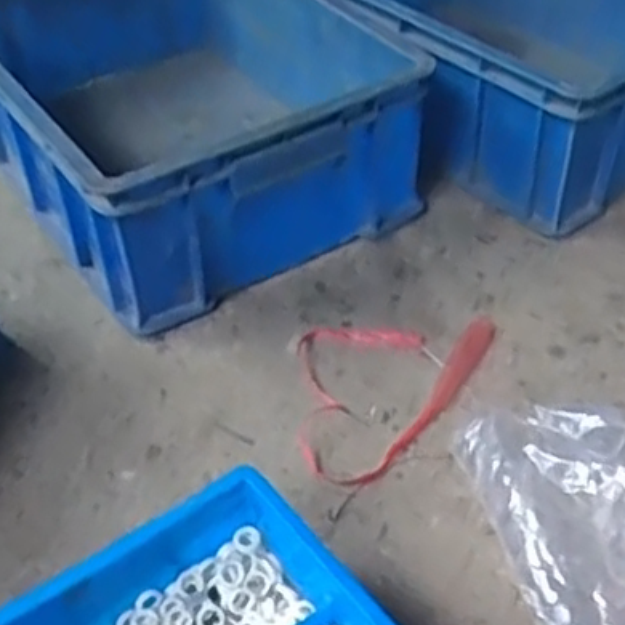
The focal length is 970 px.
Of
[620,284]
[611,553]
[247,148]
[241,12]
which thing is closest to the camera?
[611,553]

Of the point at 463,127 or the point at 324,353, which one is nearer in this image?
the point at 324,353

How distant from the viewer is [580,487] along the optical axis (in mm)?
604

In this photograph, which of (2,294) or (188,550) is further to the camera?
(2,294)

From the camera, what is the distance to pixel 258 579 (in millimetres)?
560

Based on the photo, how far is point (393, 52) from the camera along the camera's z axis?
2.609 feet

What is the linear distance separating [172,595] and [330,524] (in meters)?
0.120

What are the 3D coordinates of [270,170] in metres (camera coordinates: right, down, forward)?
(-0.031, -0.106, 0.728)

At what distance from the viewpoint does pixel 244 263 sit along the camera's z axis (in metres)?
0.787

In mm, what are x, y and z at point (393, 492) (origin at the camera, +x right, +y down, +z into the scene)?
(54, 120, 645)

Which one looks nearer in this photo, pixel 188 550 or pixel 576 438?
pixel 188 550

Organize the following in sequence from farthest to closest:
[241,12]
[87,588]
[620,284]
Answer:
[241,12] > [620,284] > [87,588]

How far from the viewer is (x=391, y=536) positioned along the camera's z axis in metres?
0.622

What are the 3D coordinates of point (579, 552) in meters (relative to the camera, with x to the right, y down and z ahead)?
(0.160, 0.144, 0.577)

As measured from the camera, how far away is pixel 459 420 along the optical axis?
0.688 m

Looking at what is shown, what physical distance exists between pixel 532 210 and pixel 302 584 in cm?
43.4

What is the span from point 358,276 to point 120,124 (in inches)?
13.18

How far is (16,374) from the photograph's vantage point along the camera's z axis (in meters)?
0.744

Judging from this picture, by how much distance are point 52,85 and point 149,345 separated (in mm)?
378

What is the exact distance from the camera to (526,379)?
0.723m

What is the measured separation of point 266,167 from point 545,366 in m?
0.257

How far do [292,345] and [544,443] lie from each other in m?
0.214

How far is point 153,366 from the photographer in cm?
74.4
